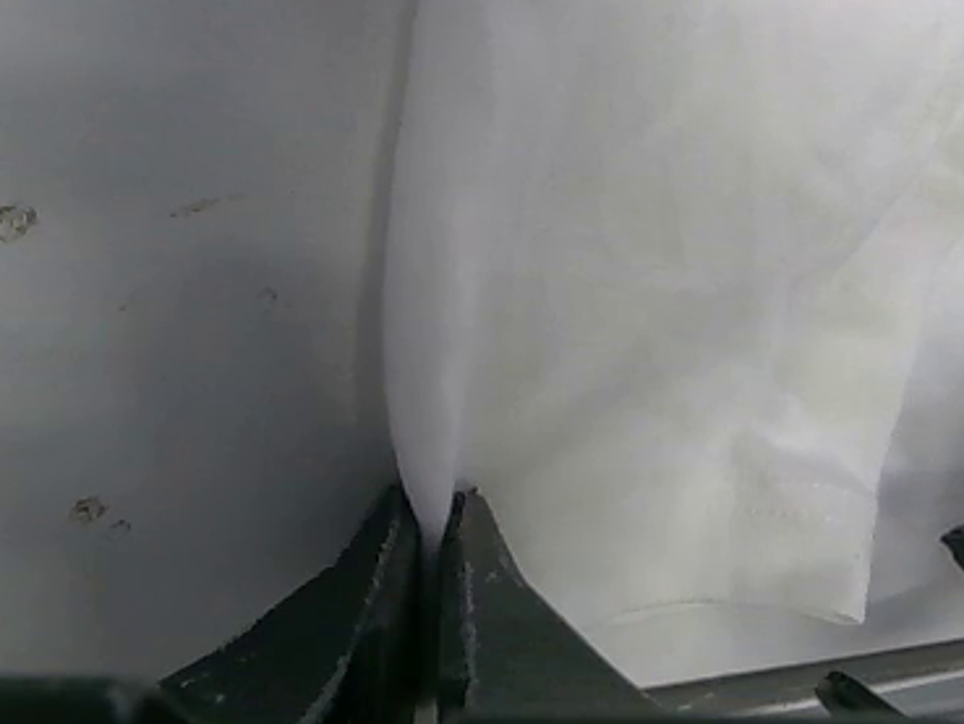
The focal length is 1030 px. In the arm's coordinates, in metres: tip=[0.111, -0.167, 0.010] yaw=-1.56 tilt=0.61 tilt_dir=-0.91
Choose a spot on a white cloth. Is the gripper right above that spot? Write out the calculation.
White cloth: pixel (811, 58)
Where the gripper would land: (424, 495)
Gap right in the picture ≈ 0.057 m
Gap up in the picture ≈ 0.059 m
Picture right, in the arm's axes = (cos(yaw), sin(yaw)) = (cos(-1.56), sin(-1.56)) = (0.011, -1.000)
Picture up, in the arm's axes = (-sin(yaw), cos(yaw)) = (1.000, 0.011)
Move = gap right × picture right + gap up × picture up = 0.057 × (0.011, -1.000) + 0.059 × (1.000, 0.011) = (0.060, -0.056) m
New position = tip + move = (0.111, -0.167) + (0.060, -0.056) = (0.171, -0.223) m
Length of the move = √(0.060² + (-0.056)²) = 0.082 m
Lined up (within 0.02 m)? 0.082 ≥ 0.02, so no
